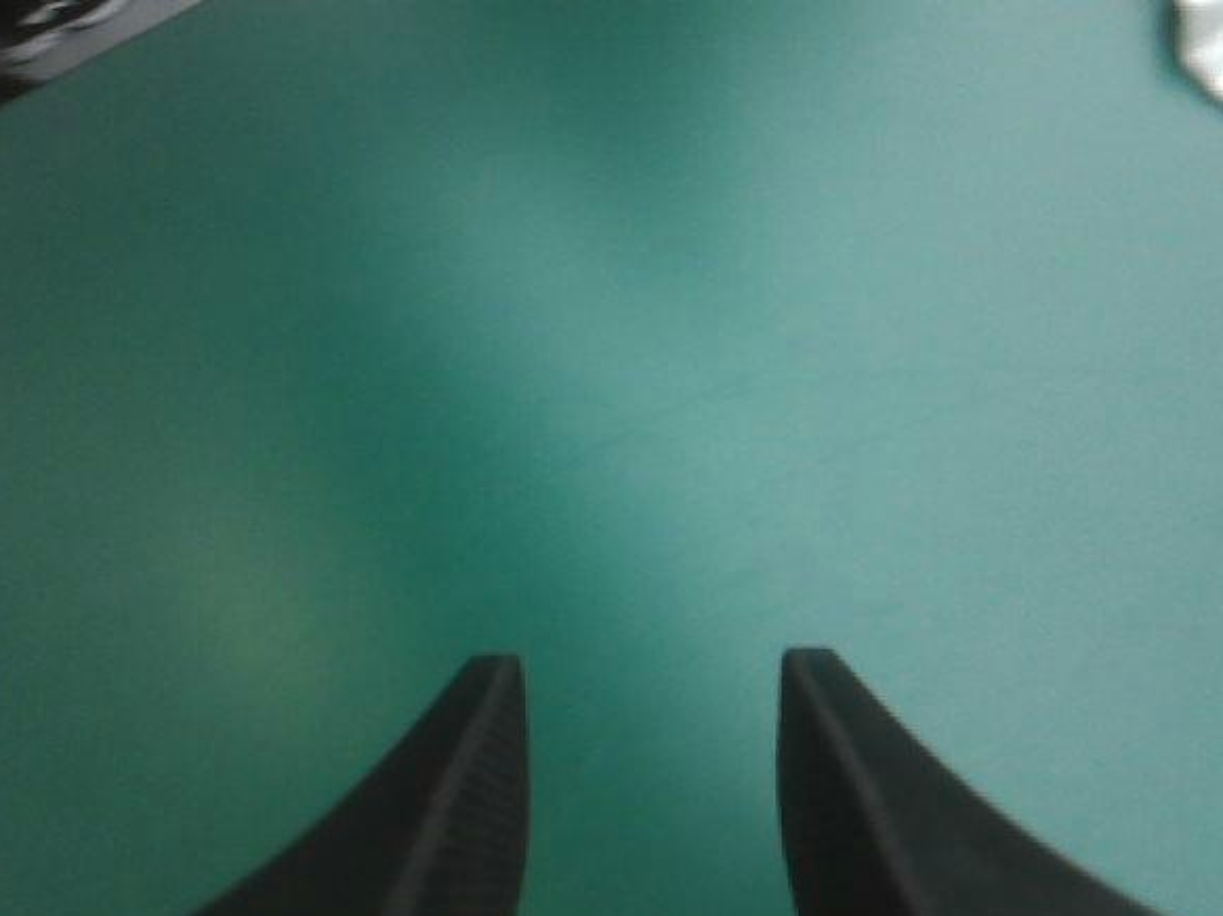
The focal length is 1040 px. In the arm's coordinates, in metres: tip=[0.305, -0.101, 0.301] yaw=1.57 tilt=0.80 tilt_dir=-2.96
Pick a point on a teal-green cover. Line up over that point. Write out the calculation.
Teal-green cover: at (610, 377)
Where the gripper would land: (798, 844)
Offset right in the picture ~ -0.056 m
Offset up in the picture ~ 0.171 m
Picture right, in the arm's axes = (cos(yaw), sin(yaw)) = (cos(1.57), sin(1.57)) = (0.001, 1.000)
Picture up, in the arm's axes = (-sin(yaw), cos(yaw)) = (-1.000, 0.001)
Move = offset right * picture right + offset up * picture up = -0.056 * (0.001, 1.000) + 0.171 * (-1.000, 0.001) = (-0.171, -0.056) m
Goal = tip + move = (0.305, -0.101) + (-0.171, -0.056) = (0.134, -0.157) m
Distance to move = sqrt((-0.171)**2 + (-0.056)**2) = 0.180 m
Already lined up (within 0.02 m)? 0.180 >= 0.02, so no
